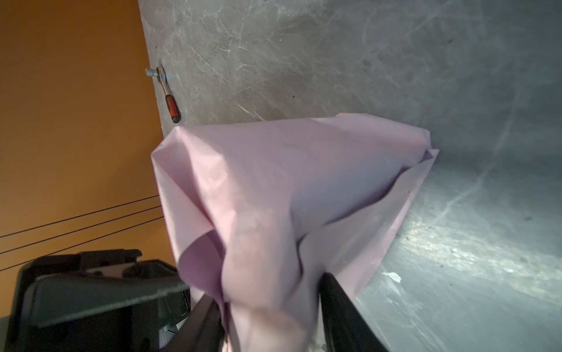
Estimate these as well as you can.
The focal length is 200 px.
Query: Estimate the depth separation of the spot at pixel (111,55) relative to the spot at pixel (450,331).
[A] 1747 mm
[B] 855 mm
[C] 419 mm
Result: [C] 419 mm
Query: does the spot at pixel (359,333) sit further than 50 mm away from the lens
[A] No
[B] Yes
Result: [B] Yes
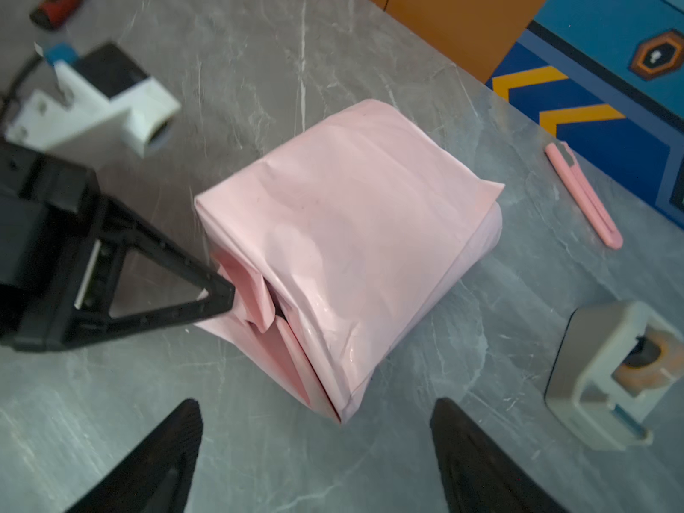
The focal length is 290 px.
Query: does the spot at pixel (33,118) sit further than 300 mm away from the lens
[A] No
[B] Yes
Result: [A] No
